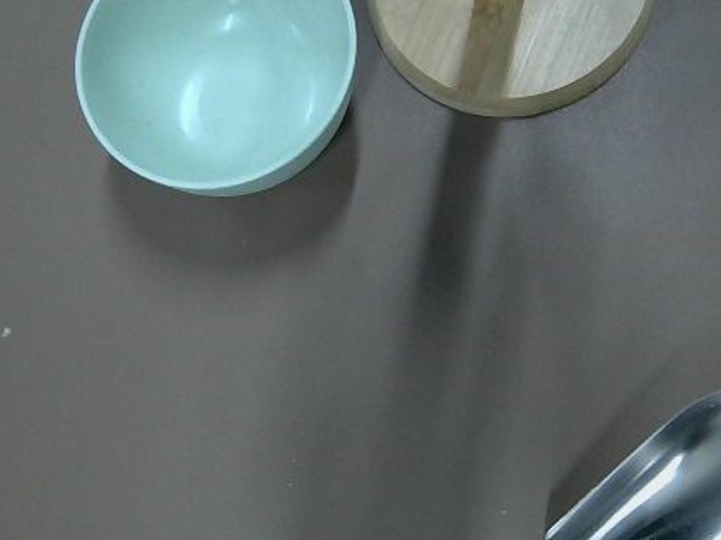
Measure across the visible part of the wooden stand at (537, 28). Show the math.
Real size ≈ 13.8 cm
Edge pixels: (375, 28), (644, 28)
Size in the image = 644 − 375 = 269 px
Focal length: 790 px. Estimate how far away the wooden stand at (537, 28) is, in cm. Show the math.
Distance from the camera = focal length × real size ÷ size in the image = 790 × 13.8 ÷ 269 = 40.5 cm
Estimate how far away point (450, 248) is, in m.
0.399
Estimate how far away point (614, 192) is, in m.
0.395
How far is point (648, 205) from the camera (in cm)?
39.2
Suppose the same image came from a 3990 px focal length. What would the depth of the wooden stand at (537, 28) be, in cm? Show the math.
Distance from the camera = focal length × real size ÷ size in the image = 3990 × 13.8 ÷ 269 = 204.7 cm
